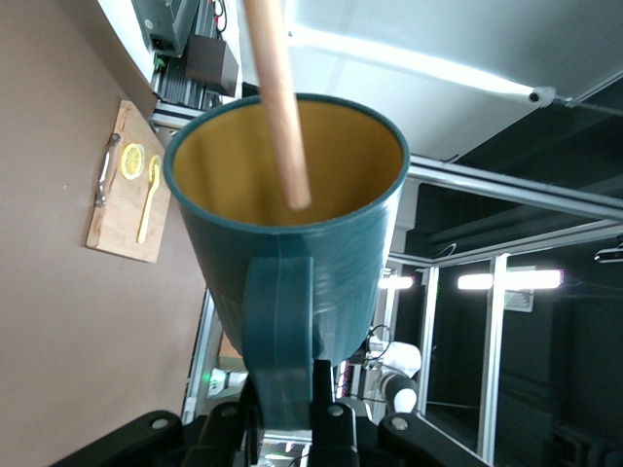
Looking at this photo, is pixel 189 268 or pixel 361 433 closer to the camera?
pixel 361 433

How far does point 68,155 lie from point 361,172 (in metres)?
0.466

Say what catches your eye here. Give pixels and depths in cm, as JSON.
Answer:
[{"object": "peg", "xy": [277, 102], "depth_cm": 12.3}]

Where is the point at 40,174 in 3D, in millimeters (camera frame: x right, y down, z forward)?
(-309, -71, 422)

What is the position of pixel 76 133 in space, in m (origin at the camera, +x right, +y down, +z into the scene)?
(-0.307, -0.134, 0.483)

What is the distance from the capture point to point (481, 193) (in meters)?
0.862

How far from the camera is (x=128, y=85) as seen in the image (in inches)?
24.02

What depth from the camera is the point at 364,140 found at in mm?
144

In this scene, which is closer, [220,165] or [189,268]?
[220,165]

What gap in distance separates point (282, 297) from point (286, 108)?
6.6 centimetres

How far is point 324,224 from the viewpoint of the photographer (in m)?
0.100

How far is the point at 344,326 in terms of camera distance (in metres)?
0.135

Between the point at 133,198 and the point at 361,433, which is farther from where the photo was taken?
the point at 133,198

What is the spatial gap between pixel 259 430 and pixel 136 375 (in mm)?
950

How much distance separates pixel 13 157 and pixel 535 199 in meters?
0.967

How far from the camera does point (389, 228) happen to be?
4.70 inches

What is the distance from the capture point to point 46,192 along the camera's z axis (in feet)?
1.436

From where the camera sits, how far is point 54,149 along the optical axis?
44.2cm
